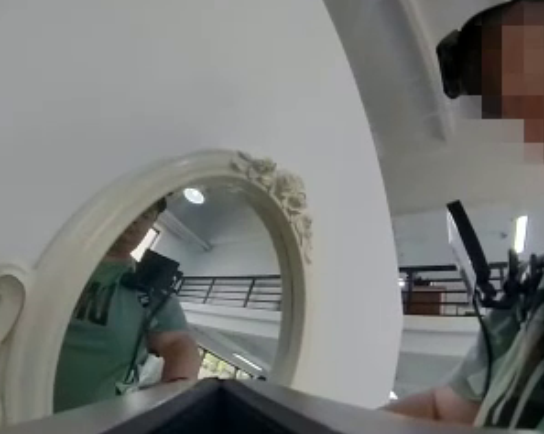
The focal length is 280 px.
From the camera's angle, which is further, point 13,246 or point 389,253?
point 389,253

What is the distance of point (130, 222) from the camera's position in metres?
0.306

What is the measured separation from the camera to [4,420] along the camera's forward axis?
0.145 m

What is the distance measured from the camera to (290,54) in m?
0.829

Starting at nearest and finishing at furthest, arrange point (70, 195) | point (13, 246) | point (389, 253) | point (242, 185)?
point (13, 246), point (70, 195), point (242, 185), point (389, 253)

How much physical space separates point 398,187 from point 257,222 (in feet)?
18.720

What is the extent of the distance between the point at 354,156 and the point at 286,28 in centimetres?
57.8

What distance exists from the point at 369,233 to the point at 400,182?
16.064 feet

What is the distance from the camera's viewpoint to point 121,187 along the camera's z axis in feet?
0.997

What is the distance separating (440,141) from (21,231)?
19.204ft

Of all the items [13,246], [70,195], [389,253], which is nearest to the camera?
[13,246]

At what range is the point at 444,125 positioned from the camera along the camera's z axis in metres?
4.630

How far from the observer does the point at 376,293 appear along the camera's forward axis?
1.230 meters

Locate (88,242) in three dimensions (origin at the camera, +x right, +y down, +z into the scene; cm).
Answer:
(-19.5, 2.5, 25.4)

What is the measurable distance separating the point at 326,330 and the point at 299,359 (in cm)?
18.2

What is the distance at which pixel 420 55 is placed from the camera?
4.156 m

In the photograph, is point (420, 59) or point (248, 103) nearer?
point (248, 103)

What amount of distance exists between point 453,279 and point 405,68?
3.457 m

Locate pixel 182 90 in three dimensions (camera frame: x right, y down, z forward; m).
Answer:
(-0.144, -0.217, 0.431)

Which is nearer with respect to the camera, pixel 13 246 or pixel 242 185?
pixel 13 246

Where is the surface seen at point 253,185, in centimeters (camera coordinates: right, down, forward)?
(-3.3, -5.7, 50.7)

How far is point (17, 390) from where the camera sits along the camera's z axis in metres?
0.163

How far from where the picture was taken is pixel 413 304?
3920 millimetres
